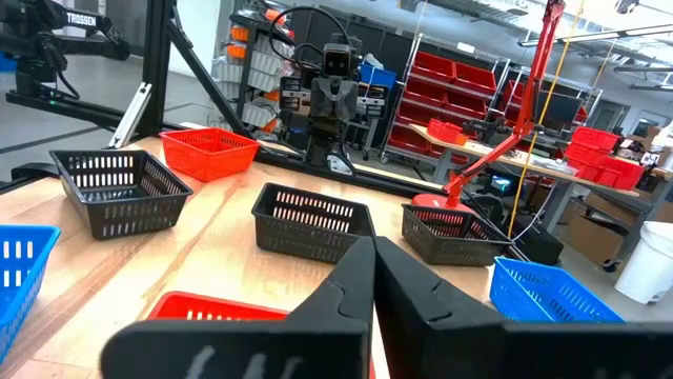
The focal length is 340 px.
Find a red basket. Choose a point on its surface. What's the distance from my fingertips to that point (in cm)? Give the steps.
Where the fingertips would meet: pixel (370, 251), depth ≈ 10.9 cm
Red basket: pixel (213, 159), depth ≈ 55.4 cm
Forward = object depth - fingertip depth = 55.4 - 10.9 = 44.5 cm
Right of the fingertips ≈ -21.1 cm
Down from the fingertips ≈ -7.4 cm
Straight-line distance = √(forward² + right² + down²) = √(44.5² + (-21.1)² + (-7.4)²) = 49.8 cm
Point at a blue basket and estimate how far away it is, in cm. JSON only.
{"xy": [26, 241], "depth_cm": 26.5}
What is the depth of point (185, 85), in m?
4.237
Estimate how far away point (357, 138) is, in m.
4.462
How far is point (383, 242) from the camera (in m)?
0.099
